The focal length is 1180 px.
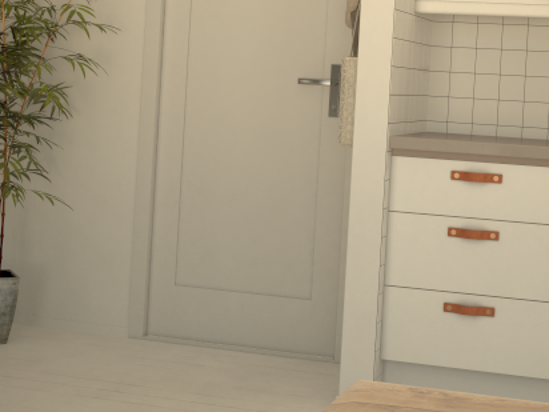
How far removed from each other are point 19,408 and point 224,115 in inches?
58.4

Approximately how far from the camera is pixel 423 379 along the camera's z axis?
4095 millimetres

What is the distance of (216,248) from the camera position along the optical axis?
4897mm

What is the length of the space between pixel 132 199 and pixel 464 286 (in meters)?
1.61

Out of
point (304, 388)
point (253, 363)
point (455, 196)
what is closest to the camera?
point (455, 196)

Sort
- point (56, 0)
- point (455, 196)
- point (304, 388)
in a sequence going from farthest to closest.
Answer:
point (56, 0)
point (304, 388)
point (455, 196)

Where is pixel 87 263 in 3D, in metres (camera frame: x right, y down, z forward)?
(-0.78, 0.23, 5.06)

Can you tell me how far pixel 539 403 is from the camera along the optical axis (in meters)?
1.33

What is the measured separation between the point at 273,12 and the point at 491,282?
1.49 meters

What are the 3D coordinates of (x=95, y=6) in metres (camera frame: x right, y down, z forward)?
(-0.75, -0.84, 4.95)

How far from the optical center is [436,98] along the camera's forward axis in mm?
4500

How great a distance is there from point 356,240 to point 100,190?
55.8 inches

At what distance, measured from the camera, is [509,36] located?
4389mm

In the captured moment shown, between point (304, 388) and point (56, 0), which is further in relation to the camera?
point (56, 0)

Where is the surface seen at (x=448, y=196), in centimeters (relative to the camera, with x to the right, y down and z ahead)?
(58, -3, 396)

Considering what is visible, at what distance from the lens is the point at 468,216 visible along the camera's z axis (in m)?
3.94

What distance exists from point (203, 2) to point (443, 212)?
1491 millimetres

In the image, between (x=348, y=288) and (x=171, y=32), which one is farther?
(x=171, y=32)

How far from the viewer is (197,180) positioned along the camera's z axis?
4.90 meters

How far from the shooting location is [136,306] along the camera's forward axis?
4.99m

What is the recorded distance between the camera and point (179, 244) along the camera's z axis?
4951mm

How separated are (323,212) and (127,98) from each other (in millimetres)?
958

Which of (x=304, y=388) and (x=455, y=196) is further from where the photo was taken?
(x=304, y=388)
